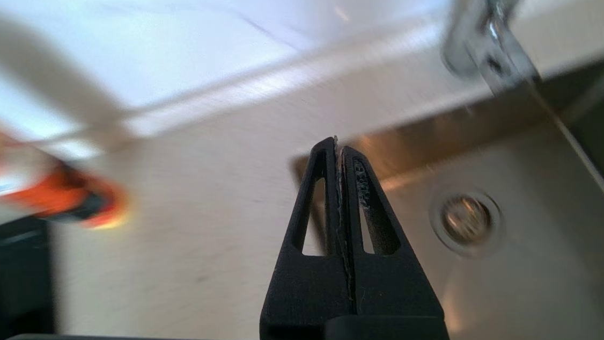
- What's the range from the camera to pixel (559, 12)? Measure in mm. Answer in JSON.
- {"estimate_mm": 487}
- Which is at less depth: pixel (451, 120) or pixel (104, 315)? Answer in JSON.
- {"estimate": "pixel (104, 315)"}
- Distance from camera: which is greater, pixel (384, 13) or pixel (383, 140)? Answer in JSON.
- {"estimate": "pixel (383, 140)"}
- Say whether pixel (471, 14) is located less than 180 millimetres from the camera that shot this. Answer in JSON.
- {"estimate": false}
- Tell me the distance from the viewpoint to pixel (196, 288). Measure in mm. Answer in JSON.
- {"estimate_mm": 385}
